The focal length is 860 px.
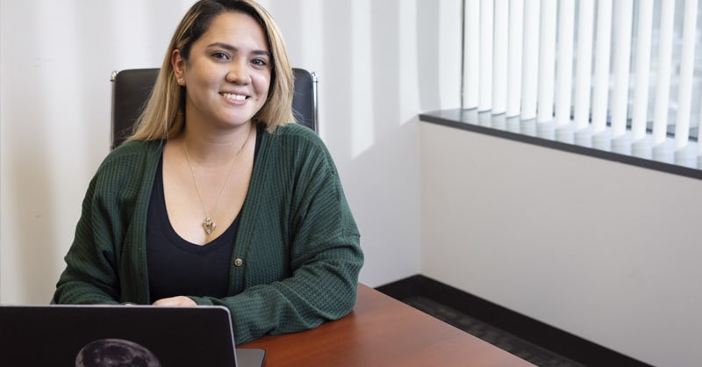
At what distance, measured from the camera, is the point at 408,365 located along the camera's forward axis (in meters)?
1.30

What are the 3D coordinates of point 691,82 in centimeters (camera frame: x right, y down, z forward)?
(100, -30, 252)

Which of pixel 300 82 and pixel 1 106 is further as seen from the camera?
pixel 1 106

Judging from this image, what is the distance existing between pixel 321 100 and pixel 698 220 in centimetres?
131

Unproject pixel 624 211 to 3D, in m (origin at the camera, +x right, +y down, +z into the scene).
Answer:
(0.83, 0.08, 2.60)

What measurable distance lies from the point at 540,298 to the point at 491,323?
0.90ft

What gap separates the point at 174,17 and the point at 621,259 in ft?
5.13

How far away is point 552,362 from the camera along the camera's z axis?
9.27 feet

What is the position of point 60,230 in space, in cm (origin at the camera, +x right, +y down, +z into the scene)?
(-86, 14, 254)

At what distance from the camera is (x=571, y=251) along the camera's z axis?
279 cm

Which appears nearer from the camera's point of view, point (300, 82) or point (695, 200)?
point (300, 82)

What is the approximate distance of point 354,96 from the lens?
3109mm

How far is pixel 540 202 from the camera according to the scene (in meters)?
2.88

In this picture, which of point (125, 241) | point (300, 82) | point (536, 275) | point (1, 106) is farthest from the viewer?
point (536, 275)

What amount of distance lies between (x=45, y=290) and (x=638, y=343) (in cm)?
180

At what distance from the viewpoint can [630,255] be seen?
8.52 feet

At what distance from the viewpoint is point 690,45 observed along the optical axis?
8.18 ft

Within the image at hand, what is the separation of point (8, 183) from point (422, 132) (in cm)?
155

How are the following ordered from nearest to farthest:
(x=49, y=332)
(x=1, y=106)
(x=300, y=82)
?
(x=49, y=332)
(x=300, y=82)
(x=1, y=106)

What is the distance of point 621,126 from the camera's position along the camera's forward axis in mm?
2750

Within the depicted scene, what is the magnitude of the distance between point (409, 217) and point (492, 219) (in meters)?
0.41

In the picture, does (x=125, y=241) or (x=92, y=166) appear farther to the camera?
(x=92, y=166)

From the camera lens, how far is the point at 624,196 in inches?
102
